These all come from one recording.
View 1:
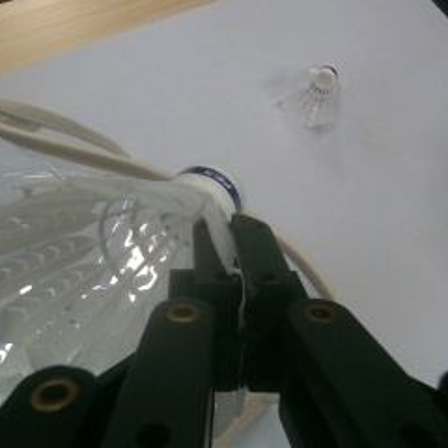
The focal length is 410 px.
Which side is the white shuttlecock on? Right.
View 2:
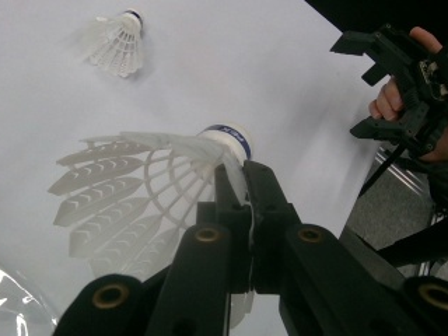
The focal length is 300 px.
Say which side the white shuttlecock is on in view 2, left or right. Left.
